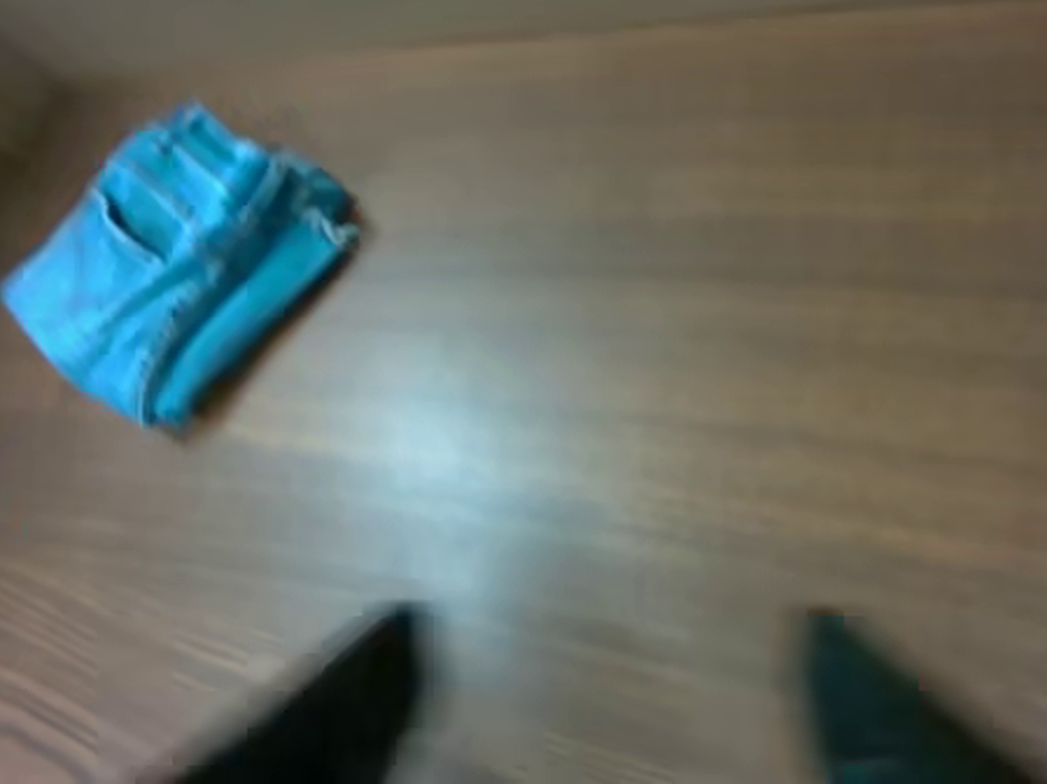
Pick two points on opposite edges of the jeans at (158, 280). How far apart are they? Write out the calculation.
Physical span ≈ 23.4 cm
Endpoints: (67, 376), (284, 151)
Apparent span = √((284 − 67)² + (376 − 151)²) = 313 px
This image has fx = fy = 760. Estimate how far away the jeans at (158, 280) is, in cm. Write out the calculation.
Depth = focal length × physical span ÷ apparent span = 760 × 23.4 ÷ 313 = 56.8 cm
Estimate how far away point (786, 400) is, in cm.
44.3
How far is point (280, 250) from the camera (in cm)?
58.2
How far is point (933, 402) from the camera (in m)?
0.42
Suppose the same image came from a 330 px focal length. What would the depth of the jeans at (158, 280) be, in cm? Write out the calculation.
Depth = focal length × physical span ÷ apparent span = 330 × 23.4 ÷ 313 = 24.7 cm
